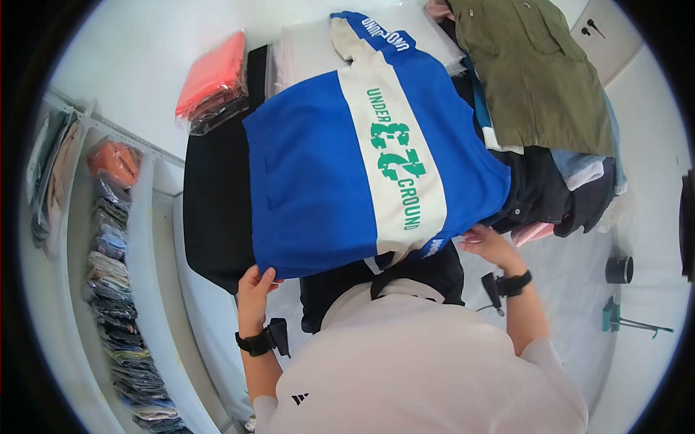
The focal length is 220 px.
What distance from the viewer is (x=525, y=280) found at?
11.87 inches

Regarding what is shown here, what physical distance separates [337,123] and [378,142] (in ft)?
0.276

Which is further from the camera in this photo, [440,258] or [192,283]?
[192,283]

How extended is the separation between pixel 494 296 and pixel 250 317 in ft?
1.468

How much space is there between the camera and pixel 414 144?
36.4cm

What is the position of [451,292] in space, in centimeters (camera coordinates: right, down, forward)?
(21.4, 15.5, 46.9)

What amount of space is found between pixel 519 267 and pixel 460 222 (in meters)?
0.143

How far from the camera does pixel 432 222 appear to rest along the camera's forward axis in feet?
1.229

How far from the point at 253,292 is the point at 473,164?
1.430 ft

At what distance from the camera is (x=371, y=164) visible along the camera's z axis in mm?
363

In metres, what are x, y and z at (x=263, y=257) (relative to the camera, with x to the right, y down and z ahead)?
(-0.165, 0.055, 0.357)

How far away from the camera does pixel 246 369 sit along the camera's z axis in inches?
11.56

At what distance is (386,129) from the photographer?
0.370 meters

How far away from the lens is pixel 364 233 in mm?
370

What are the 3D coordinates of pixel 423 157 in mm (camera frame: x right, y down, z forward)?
(110, -117, 360)

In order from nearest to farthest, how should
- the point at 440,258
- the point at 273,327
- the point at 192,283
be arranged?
the point at 273,327, the point at 440,258, the point at 192,283

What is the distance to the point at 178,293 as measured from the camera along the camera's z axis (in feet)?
3.173

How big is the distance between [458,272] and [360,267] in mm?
270

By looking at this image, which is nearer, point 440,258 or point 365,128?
point 365,128

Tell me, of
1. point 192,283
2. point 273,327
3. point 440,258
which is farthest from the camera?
point 192,283

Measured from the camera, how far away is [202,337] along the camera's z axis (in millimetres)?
883

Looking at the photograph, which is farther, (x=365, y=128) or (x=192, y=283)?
(x=192, y=283)

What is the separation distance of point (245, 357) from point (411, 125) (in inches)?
19.91
